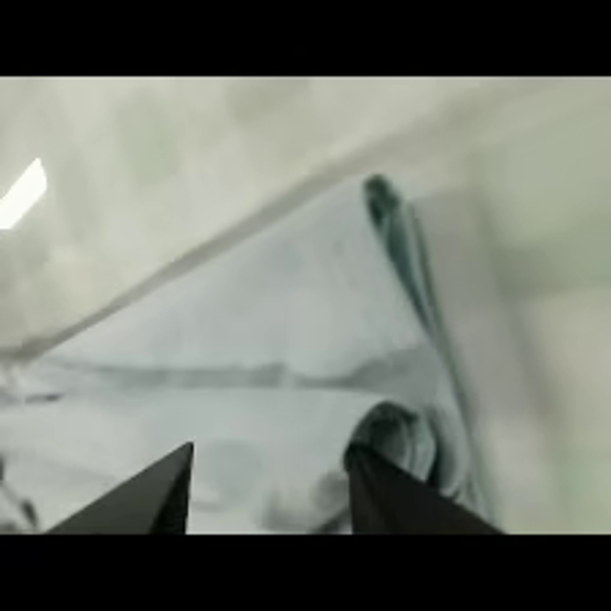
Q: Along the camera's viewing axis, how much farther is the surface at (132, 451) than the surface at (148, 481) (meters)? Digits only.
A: 0.182
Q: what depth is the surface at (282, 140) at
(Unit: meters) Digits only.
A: 0.206
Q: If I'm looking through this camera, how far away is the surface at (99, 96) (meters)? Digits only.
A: 0.285
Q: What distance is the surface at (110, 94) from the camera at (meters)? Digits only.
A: 0.277
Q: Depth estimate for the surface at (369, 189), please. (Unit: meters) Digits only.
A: 0.184
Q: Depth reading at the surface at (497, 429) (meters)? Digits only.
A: 0.175
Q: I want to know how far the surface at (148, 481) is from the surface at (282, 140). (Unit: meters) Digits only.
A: 0.118
